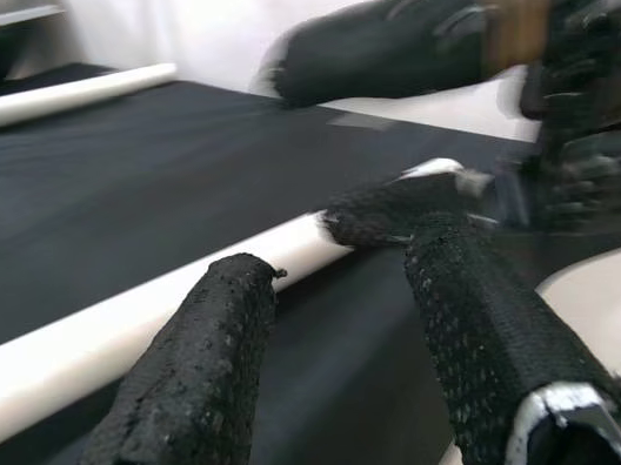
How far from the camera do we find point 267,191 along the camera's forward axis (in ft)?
1.290

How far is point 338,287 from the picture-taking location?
25.8cm

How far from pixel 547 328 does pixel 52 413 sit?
8.43 inches

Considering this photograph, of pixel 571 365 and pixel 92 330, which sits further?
pixel 92 330

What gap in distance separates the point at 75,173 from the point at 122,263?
196 mm

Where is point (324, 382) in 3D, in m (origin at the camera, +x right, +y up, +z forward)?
(0.006, -0.066, 0.213)

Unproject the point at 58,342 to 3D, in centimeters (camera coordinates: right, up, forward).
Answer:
(-10.2, -4.5, 19.4)

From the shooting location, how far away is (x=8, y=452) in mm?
195

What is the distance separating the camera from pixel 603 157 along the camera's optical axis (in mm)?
112

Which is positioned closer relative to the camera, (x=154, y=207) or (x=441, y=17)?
(x=441, y=17)

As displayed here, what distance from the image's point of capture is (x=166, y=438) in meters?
0.055

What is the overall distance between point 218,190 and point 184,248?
0.087 m

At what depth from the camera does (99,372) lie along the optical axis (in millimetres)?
195

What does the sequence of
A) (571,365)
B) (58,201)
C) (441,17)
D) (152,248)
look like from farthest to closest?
(58,201) > (152,248) > (441,17) > (571,365)

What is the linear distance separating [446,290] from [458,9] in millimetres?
59

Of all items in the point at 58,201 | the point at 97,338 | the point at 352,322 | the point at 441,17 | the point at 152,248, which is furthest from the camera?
the point at 58,201

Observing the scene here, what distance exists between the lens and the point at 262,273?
0.091 m

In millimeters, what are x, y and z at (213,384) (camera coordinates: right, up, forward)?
(-12, -19, 61)

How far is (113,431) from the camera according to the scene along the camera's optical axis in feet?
0.186

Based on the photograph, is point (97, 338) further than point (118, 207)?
No

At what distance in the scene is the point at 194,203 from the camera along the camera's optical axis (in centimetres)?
38.8

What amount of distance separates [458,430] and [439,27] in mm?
76

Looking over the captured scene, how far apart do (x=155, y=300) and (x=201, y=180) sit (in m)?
0.231
